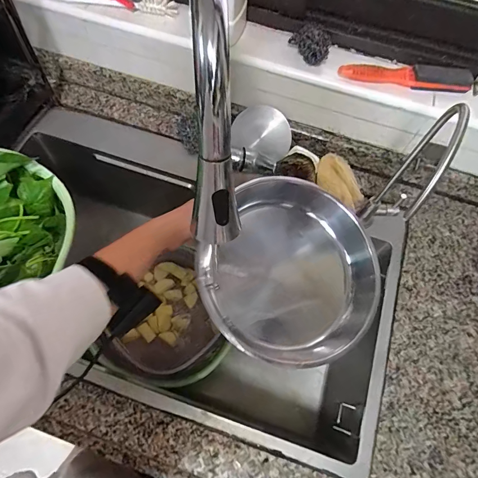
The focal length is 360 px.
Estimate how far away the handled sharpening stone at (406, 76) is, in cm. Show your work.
Edge pixels: (337, 70), (474, 82)
Actual span ≈ 21.4 cm
Span in the image = sqrt((474 - 337)^2 + (82 - 70)^2) = 138 px
Depth = focal length * actual span / span in the image = 360 * 21.4 / 138 = 55.8 cm
